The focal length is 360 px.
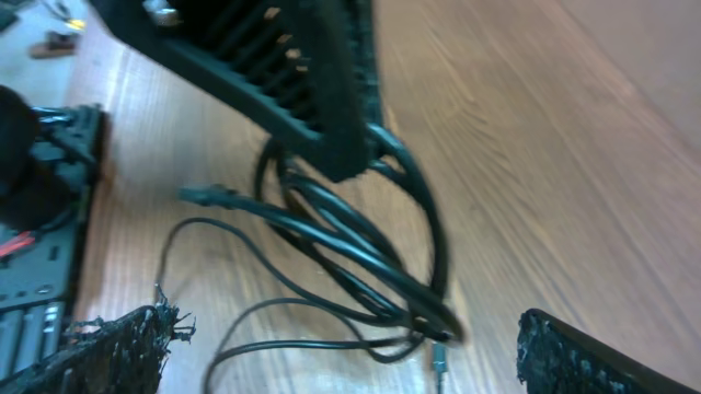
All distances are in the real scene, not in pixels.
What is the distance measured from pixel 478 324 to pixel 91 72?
595 mm

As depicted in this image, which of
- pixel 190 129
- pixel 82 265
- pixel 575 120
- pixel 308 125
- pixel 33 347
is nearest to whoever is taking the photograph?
pixel 308 125

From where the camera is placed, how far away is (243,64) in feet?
0.308

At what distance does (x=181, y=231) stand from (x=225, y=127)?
14.9 cm

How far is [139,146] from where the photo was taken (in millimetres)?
436

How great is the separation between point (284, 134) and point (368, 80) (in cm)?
2.7

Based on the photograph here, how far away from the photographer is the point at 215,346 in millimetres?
321

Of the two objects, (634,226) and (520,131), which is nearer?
(634,226)

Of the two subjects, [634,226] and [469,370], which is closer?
[469,370]

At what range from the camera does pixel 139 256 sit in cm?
36.2

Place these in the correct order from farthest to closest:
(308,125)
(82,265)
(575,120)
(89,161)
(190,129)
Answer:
(575,120), (190,129), (89,161), (82,265), (308,125)

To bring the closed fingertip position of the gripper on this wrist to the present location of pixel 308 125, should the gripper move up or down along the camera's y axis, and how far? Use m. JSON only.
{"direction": "up", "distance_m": 0.054}

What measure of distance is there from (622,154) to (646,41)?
0.191 m

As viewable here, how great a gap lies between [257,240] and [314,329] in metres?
0.111

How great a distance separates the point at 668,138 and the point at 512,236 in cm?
29.2

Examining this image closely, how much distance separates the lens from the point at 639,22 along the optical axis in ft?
1.682

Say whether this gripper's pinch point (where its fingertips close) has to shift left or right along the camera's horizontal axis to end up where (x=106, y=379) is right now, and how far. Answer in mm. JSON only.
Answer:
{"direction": "left", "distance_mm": 48}

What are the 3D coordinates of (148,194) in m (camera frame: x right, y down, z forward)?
(-0.226, -0.001, 0.400)

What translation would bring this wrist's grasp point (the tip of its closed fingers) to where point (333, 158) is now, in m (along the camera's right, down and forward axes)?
(-0.004, -0.045, 0.004)

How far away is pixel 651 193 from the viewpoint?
0.426 meters

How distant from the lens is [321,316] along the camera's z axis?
33.8 cm

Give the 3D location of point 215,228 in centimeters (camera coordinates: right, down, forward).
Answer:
(-14.2, 3.5, 38.2)

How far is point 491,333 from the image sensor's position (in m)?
0.335

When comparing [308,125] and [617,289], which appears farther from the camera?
[617,289]

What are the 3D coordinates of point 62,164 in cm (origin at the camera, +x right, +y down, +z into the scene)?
(-31.0, -3.3, 38.3)

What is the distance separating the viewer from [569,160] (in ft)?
1.468

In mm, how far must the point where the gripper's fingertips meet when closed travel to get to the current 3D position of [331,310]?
258
